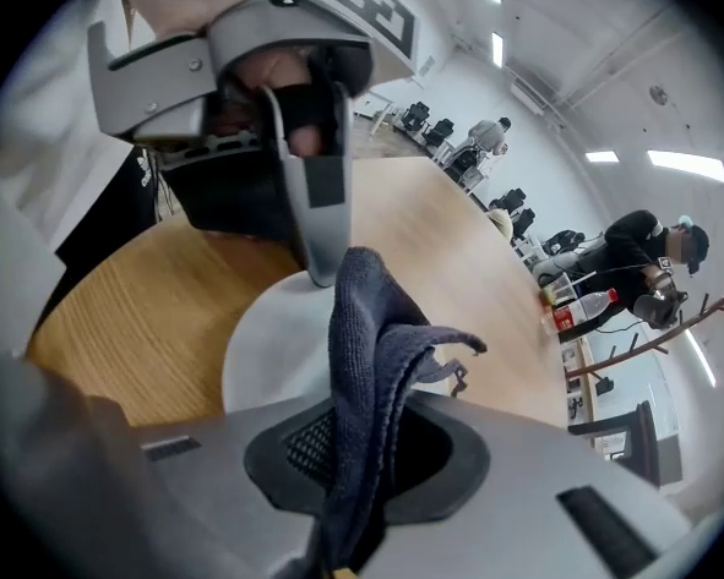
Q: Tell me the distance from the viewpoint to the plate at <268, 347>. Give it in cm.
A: Roughly 9 cm from the viewpoint.
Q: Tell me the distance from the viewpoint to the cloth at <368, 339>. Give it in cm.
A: Roughly 8 cm from the viewpoint.
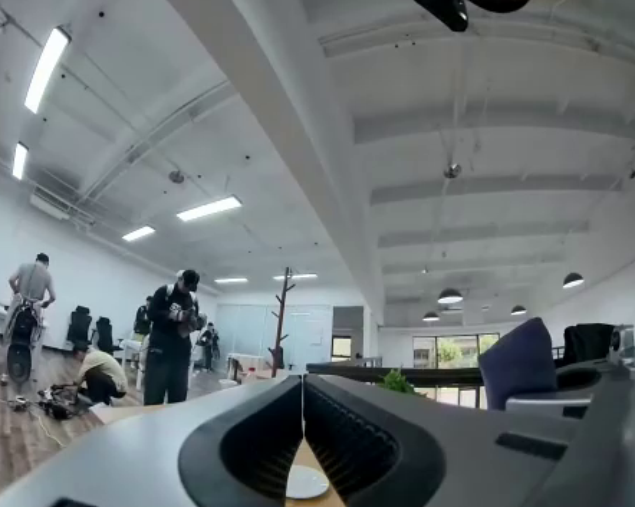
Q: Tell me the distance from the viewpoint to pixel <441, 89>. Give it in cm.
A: Roughly 196 cm from the viewpoint.
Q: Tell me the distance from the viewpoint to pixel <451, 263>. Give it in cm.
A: Roughly 516 cm from the viewpoint.
